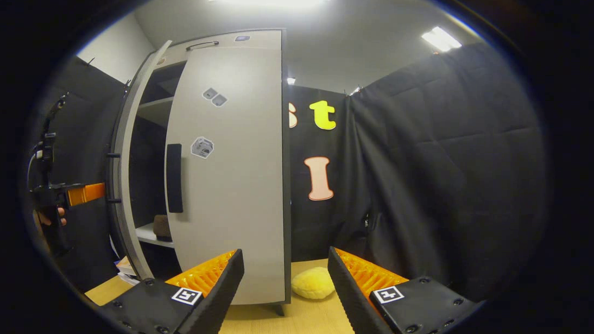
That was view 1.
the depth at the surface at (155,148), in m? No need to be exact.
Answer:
0.52 meters
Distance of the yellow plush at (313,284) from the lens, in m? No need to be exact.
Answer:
0.47 meters
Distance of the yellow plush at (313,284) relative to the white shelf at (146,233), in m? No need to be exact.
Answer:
0.59 meters
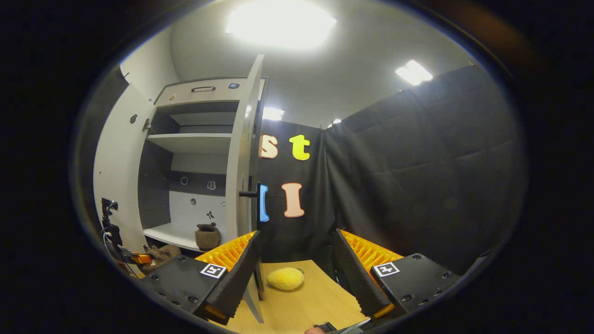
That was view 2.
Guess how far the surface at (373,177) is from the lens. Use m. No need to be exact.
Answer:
0.85 meters
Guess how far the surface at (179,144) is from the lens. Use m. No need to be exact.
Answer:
0.51 meters
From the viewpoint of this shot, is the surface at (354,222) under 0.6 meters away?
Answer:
no
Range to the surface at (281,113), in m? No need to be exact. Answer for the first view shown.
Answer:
0.36 meters
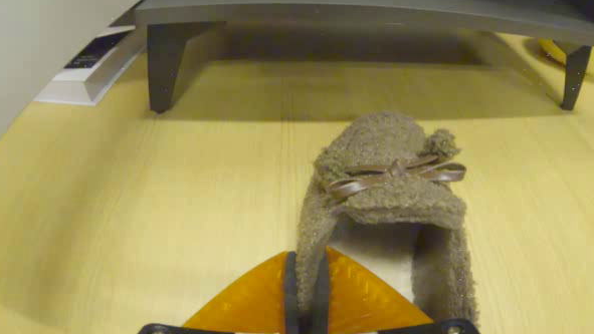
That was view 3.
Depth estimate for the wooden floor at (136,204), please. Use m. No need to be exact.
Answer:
0.23 meters
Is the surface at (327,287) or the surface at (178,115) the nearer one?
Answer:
the surface at (327,287)
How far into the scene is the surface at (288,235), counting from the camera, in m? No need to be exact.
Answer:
0.21 meters
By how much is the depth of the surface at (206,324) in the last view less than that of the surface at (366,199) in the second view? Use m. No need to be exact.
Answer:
0.78 meters
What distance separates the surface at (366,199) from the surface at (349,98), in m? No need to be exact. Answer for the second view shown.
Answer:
1.37 meters
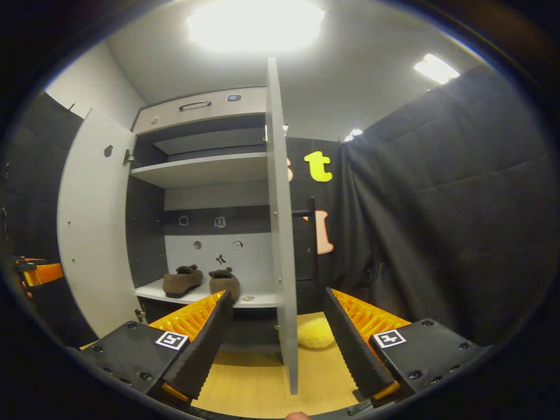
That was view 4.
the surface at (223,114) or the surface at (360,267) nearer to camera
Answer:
the surface at (223,114)
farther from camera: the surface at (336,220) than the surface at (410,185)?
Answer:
yes
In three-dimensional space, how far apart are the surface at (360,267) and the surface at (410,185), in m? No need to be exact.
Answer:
0.68 meters
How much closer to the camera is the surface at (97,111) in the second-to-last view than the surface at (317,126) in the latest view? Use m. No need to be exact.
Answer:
1.15 meters
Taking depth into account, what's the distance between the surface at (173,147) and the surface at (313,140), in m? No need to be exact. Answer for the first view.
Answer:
1.05 meters
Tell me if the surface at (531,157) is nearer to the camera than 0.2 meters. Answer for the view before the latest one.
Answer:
no
